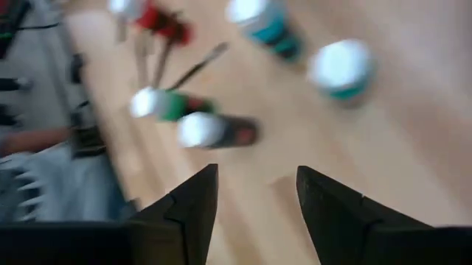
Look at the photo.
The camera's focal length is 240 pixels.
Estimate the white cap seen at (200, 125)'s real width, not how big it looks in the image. 1.4 in.
